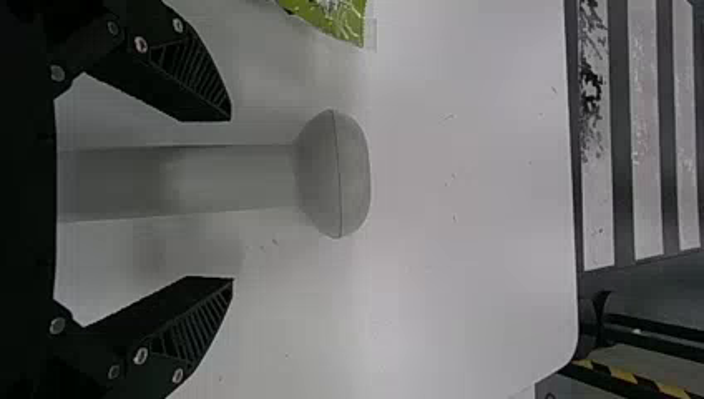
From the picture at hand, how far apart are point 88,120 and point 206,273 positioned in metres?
0.095

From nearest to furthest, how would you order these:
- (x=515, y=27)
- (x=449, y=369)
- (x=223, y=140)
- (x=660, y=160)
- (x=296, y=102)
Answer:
(x=223, y=140) < (x=296, y=102) < (x=449, y=369) < (x=515, y=27) < (x=660, y=160)

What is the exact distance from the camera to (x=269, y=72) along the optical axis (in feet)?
0.739

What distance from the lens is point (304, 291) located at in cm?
23.3

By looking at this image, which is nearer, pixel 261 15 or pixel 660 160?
pixel 261 15

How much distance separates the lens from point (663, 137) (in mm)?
2804

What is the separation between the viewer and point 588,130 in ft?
6.898

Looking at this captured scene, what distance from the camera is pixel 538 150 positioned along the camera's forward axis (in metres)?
0.397

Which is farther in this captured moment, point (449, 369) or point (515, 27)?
point (515, 27)

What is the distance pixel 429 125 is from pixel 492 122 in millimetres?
88

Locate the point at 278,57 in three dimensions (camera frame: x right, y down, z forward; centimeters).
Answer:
(-5.1, -8.9, 22.9)

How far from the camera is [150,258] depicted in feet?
0.604

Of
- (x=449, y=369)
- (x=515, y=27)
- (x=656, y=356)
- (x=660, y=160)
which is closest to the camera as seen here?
(x=449, y=369)

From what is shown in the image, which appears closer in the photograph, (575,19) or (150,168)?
(150,168)

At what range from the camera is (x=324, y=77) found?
0.248 metres

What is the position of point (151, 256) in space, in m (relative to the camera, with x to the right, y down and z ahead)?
(-0.106, 0.030, 0.184)

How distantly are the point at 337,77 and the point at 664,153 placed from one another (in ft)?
11.600

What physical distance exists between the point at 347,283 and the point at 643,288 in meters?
3.048

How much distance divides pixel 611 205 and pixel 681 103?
1.683 meters

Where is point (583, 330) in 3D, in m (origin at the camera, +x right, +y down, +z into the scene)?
(1.200, 0.702, 1.899)

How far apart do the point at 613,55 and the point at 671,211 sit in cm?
144.4

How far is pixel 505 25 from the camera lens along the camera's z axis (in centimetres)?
37.2

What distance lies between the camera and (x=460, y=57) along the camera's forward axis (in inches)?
12.99
